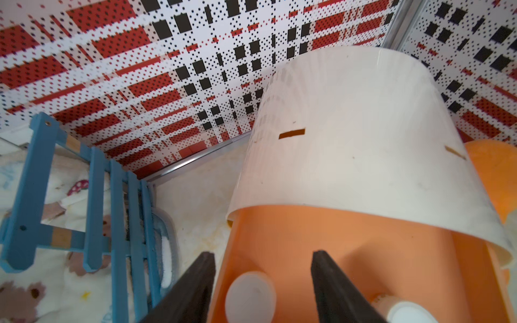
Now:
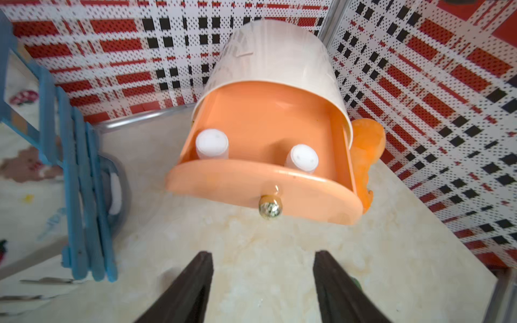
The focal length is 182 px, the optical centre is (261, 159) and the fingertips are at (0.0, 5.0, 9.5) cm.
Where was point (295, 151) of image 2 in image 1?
[394, 319]
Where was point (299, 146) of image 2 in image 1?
[400, 308]
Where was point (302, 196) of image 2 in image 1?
out of view
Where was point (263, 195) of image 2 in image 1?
out of view
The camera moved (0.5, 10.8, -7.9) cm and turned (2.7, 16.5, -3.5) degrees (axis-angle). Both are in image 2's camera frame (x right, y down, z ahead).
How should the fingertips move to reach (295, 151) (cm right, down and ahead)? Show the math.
In image 1: (394, 319)
Lens distortion: small
With the camera's turn undone = (394, 319) rotated by (-2.7, -16.5, 3.5) degrees = (321, 316)
Shift in y = 316 - 151 = 165 px
Pixels from centre = 316 - 159 = 157 px
Depth = (focal length * move down - pixels from centre * move ahead) / shift = (182 * 10.8 - 157 * (-7.9)) / 165 = (1965.6 - (-1240.3)) / 165 = 3205.9 / 165 = 19.4 cm
Right of the camera = (x - centre x) * depth / focal length = (295 - 261) * 19.4 / 182 = 3.6 cm
Down from the camera = (y - centre y) * depth / focal length = (151 - 159) * 19.4 / 182 = -0.9 cm
Offset = (right, down, depth) - fingertips = (3.6, -0.9, 19.4) - (0.0, 5.0, 9.5) = (3.6, -5.9, 9.9) cm
Would closing now pinch that exact spot? no
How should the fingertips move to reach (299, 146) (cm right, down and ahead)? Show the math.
In image 1: (400, 308)
Lens distortion: small
With the camera's turn undone = (400, 308) rotated by (-2.7, -16.5, 3.5) degrees = (326, 305)
Shift in y = 305 - 146 = 159 px
Pixels from centre = 305 - 159 = 146 px
Depth = (focal length * move down - pixels from centre * move ahead) / shift = (182 * 10.8 - 146 * (-7.9)) / 159 = (1965.6 - (-1153.4)) / 159 = 3119 / 159 = 19.6 cm
Right of the camera = (x - centre x) * depth / focal length = (299 - 261) * 19.6 / 182 = 4.1 cm
Down from the camera = (y - centre y) * depth / focal length = (146 - 159) * 19.6 / 182 = -1.4 cm
Offset = (right, down, depth) - fingertips = (4.1, -1.4, 19.6) - (0.0, 5.0, 9.5) = (4.1, -6.4, 10.1) cm
Would closing now pinch that exact spot? no
